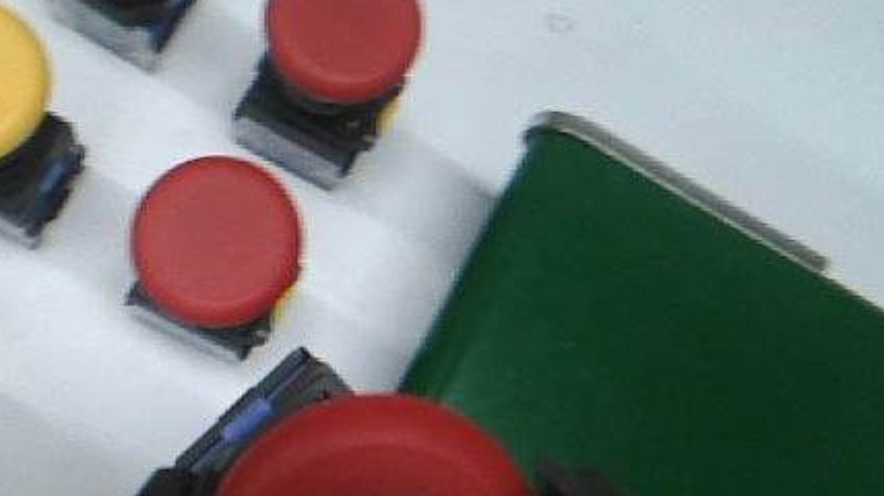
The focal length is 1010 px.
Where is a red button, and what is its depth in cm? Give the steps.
Position in the image: (345, 9)
Edges: (267, 23), (420, 23)
Size in the image = 420 - 267 = 153 px
Real size ≈ 3.6 cm
Depth = focal length × real size / size in the image = 1010 × 3.6 / 153 = 23.8 cm
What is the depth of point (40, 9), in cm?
30.3
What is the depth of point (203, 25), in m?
0.31
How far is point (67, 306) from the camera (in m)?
0.29
